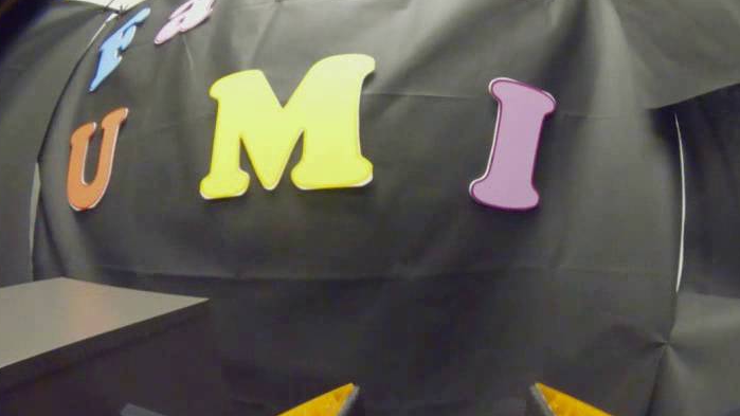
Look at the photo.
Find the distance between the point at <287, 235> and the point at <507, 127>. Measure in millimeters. 418 millimeters
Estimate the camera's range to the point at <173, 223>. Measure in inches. 24.7 inches
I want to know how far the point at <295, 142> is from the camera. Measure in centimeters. 56.9 centimeters
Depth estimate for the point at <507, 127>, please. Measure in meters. 0.516 meters
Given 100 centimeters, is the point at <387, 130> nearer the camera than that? yes
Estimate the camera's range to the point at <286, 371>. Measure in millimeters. 558 millimeters
